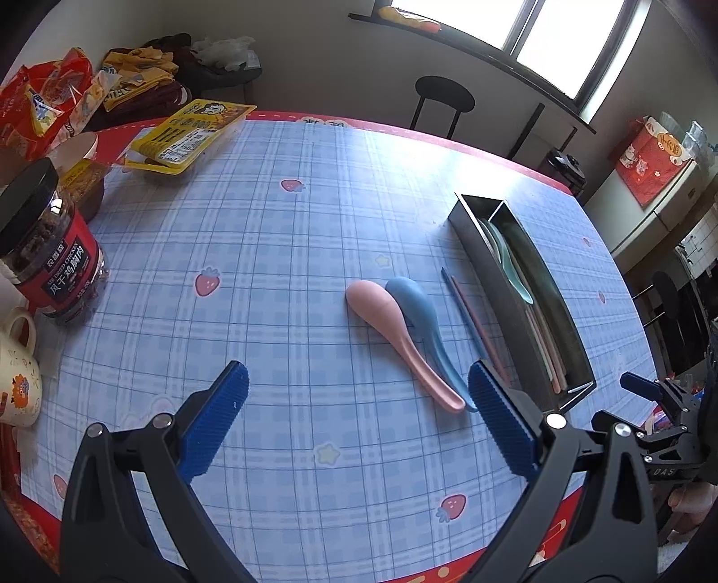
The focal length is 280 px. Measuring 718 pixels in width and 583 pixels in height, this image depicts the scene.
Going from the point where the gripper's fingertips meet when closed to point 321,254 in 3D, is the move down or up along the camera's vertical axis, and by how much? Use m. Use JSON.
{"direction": "up", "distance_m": 0.067}

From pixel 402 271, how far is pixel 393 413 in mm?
142

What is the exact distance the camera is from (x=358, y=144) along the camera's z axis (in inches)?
15.86

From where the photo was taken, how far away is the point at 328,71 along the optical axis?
34.25 inches

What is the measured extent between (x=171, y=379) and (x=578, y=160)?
7.161 feet

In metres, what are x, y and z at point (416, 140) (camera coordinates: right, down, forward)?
(0.109, -0.280, 0.462)

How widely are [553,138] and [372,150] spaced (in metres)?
1.535

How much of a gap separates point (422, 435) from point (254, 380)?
142mm

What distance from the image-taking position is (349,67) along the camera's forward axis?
86.3 cm

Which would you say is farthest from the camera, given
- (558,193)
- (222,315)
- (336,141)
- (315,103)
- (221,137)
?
(315,103)

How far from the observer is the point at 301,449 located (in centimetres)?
17.5

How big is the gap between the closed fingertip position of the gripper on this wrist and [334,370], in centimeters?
9.1

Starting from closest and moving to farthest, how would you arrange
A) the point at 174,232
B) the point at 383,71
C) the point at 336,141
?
the point at 174,232
the point at 336,141
the point at 383,71

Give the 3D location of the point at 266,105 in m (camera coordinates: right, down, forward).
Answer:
(-0.399, -0.789, 0.954)

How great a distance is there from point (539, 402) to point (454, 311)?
0.439 ft

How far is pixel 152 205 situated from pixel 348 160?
27.4 centimetres

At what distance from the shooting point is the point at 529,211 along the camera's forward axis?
43.6cm

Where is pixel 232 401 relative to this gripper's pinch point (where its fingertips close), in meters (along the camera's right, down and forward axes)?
(-0.047, 0.008, -0.041)

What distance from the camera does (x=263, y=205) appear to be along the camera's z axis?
0.943ft

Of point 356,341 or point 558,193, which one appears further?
point 558,193

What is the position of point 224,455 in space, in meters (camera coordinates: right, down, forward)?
(-0.098, 0.122, 0.157)

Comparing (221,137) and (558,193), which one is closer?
(221,137)

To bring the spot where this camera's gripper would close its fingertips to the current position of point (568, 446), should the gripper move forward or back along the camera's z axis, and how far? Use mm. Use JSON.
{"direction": "back", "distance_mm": 83}

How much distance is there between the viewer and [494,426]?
3.06 inches

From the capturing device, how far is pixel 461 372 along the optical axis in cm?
23.7

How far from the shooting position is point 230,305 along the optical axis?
0.723 feet

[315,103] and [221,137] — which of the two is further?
[315,103]
